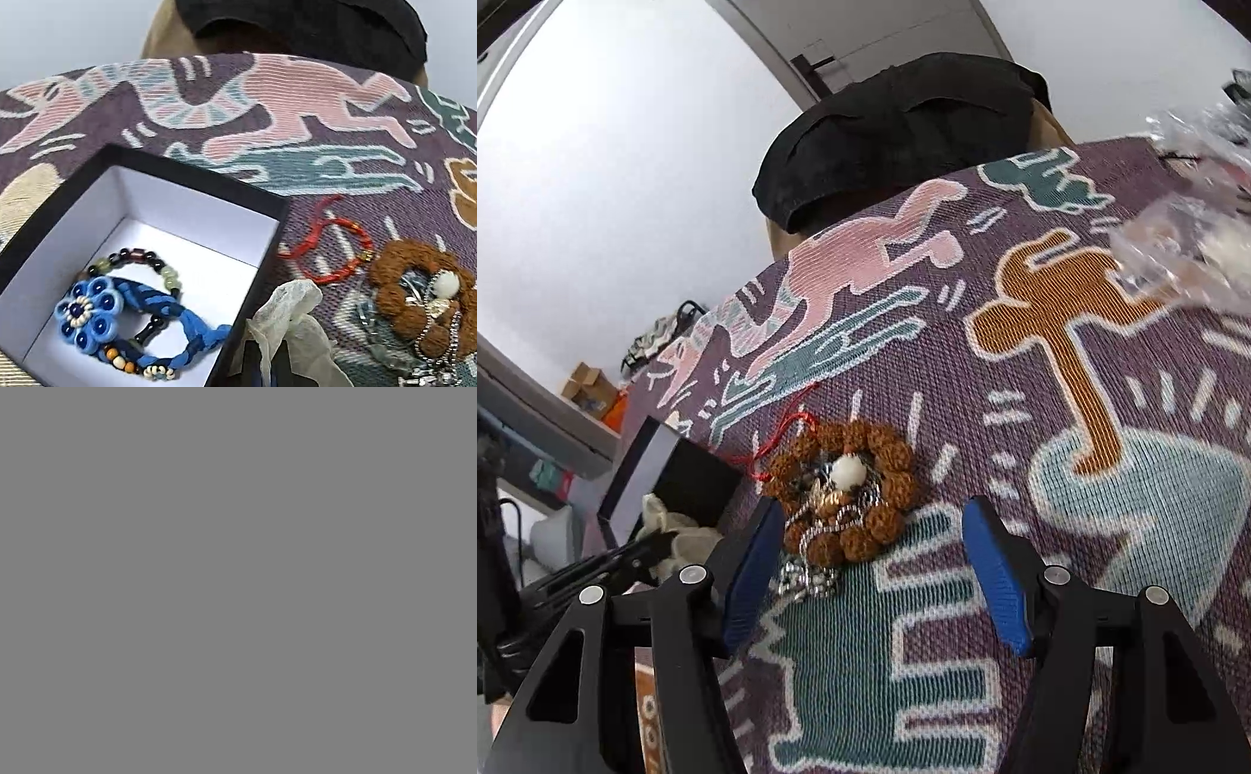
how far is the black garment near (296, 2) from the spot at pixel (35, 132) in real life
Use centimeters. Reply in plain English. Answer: It comes to 44.6 cm.
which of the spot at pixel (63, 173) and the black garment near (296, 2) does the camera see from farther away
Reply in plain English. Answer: The black garment near (296, 2) is further away.
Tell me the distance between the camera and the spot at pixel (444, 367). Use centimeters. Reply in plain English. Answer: Somewhere near 13.5 cm.
